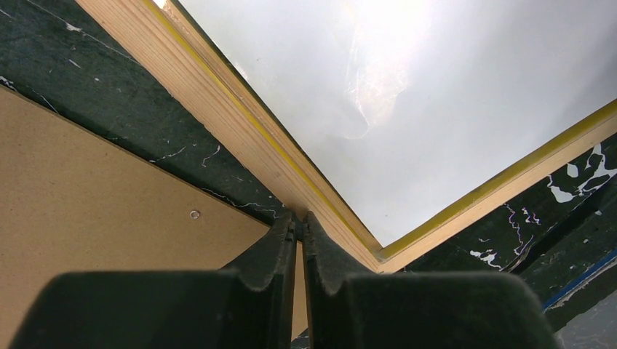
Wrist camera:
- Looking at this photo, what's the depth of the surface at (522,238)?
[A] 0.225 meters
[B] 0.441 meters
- [A] 0.225 meters
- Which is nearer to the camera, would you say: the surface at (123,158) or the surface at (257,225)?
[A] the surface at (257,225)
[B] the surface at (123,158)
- [B] the surface at (123,158)
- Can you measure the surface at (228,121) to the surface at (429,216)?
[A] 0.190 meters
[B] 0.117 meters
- [B] 0.117 meters
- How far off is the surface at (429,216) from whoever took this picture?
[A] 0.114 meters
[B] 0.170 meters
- [B] 0.170 meters
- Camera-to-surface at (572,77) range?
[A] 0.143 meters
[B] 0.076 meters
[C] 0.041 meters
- [A] 0.143 meters
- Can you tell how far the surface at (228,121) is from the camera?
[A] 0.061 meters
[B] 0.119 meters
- [B] 0.119 meters
